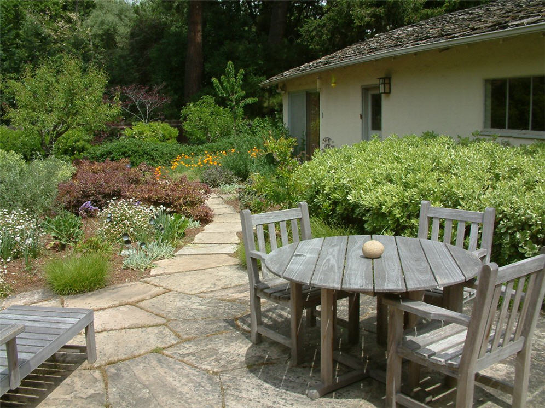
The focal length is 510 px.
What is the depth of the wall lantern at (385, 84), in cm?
1067.2
